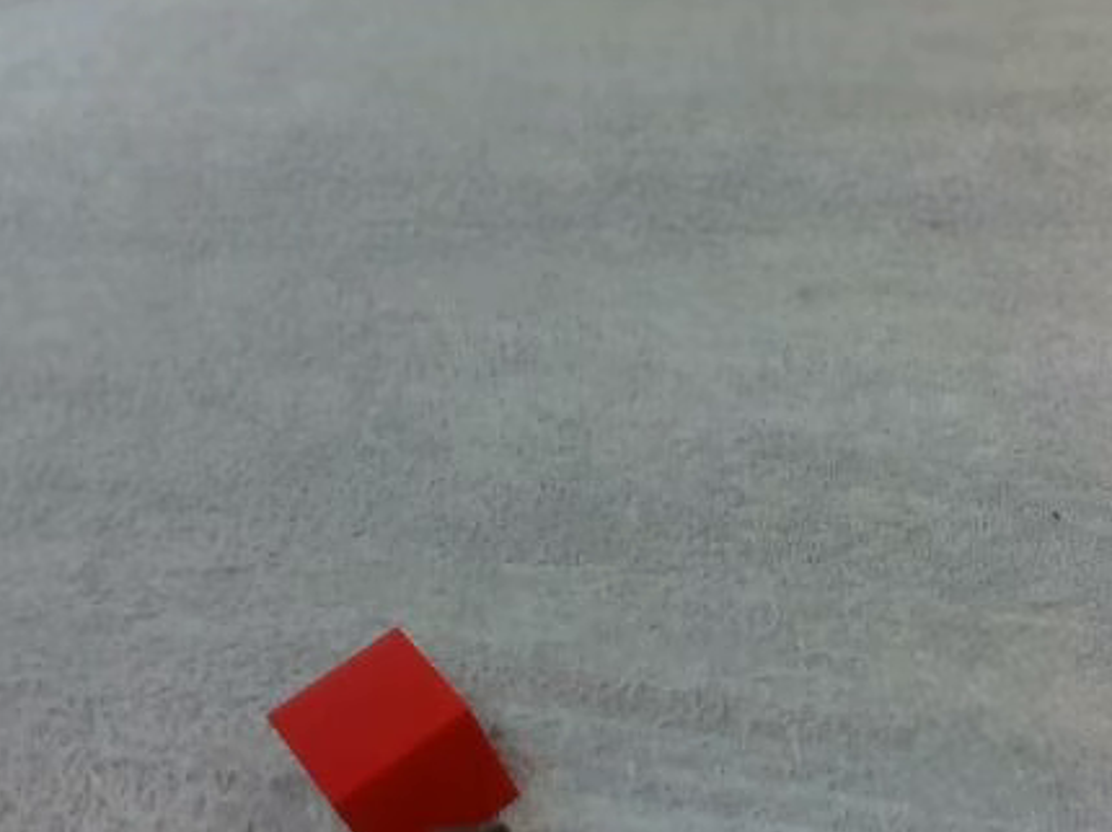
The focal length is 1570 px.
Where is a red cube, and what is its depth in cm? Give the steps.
Location: (391, 740)
Opposite edges: (331, 802), (466, 702)
Size in the image = √((466 − 331)² + (802 − 702)²) = 168 px
Physical size ≈ 3.8 cm
Depth = focal length × physical size ÷ size in the image = 1570 × 3.8 ÷ 168 = 35.5 cm
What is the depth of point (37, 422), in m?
0.56
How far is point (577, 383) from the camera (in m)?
0.52
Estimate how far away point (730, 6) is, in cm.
68.0
